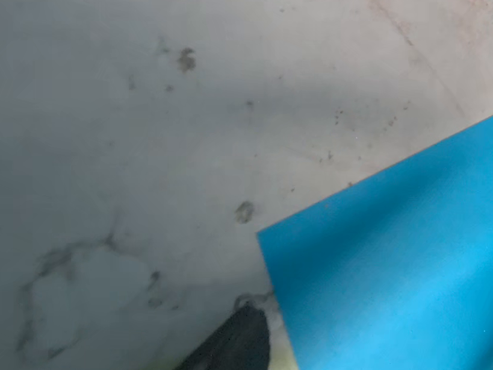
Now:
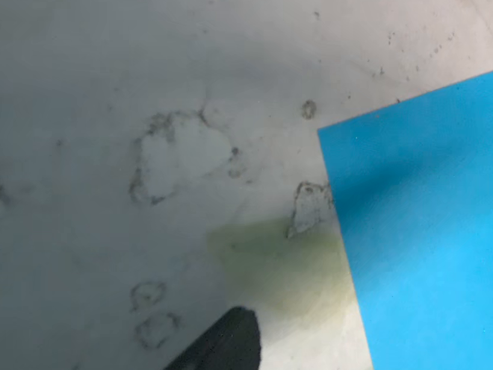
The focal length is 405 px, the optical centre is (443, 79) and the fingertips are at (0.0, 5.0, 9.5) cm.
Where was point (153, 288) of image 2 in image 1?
out of view
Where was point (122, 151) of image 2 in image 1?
[7, 303]
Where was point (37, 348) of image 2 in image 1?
out of view
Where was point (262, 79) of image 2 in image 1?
[186, 188]
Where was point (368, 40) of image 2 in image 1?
[312, 124]
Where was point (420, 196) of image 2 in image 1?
[379, 285]
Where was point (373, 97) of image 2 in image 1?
[321, 185]
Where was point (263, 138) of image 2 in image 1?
[191, 254]
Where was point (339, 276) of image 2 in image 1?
out of view
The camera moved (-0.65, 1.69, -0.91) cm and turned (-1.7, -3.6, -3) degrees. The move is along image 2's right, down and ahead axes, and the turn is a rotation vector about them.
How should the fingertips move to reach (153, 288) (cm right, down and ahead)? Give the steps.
In image 1: out of view, so can't triangulate
Depth ≈ 9.2 cm
Right of the camera ≈ -6.6 cm
Down from the camera ≈ 4.4 cm
From the fingertips = (right, down, depth) − fingertips = (-6.6, 4.4, 9.2) − (0.0, 5.0, 9.5) = (-6.6, -0.6, -0.3) cm
Would closing now pinch that exact spot? no
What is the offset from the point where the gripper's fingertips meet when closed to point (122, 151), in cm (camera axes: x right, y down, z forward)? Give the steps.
In image 1: (7, 303)
Lens distortion: small
Without the rotation = (7, 303) rotated by (1.7, 3.6, 3) degrees = (54, 254)
Shift in y = 254 − 151 = 103 px
Pixels from centre = 254 − 79 = 175 px
Depth = (focal length × move down − pixels from centre × move ahead) ÷ shift = (405 × 1.69 − 175 × (-0.91)) ÷ 103 = (684.45 − (-159.25)) ÷ 103 = 843.7 ÷ 103 = 8.2 cm
Right of the camera ≈ -6.5 cm
Down from the camera ≈ 1.3 cm
From the fingertips = (right, down, depth) − fingertips = (-6.5, 1.3, 8.2) − (0.0, 5.0, 9.5) = (-6.5, -3.7, -1.3) cm
Would closing now pinch that exact spot? no
